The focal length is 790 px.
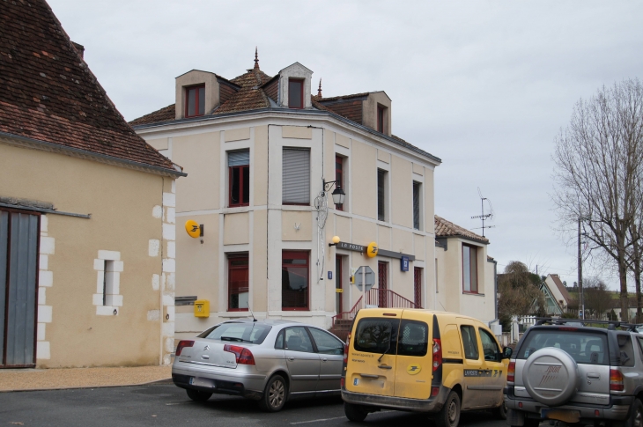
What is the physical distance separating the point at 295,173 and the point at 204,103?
4.33 meters

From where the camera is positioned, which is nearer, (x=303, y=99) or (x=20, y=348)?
(x=20, y=348)

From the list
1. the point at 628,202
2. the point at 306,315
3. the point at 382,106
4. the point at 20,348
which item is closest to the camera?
the point at 20,348

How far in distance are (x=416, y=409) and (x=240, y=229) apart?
15.6m

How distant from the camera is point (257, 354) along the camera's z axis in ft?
41.3

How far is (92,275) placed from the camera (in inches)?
725

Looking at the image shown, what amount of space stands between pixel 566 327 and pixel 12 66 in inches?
539

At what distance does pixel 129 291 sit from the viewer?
19.3 m

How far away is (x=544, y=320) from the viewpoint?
37.5 feet

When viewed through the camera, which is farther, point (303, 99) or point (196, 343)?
point (303, 99)

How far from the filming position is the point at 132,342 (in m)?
19.2

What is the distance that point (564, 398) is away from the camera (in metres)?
10.2

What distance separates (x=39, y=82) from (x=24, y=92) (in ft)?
2.24

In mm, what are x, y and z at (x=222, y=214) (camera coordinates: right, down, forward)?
(-3357, 30, 26609)

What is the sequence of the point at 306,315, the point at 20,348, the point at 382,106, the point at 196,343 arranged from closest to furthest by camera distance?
1. the point at 196,343
2. the point at 20,348
3. the point at 306,315
4. the point at 382,106

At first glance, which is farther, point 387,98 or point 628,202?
point 628,202

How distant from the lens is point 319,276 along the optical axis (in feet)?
84.2

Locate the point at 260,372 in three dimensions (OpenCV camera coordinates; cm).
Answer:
(-98, 254, 1254)

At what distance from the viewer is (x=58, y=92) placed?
1898cm

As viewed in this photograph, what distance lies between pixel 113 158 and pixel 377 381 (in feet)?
33.2

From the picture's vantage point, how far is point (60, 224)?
17797mm

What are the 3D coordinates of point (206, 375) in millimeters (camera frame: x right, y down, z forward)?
(-1830, 2581, 12508)

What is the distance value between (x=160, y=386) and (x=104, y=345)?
11.2 ft
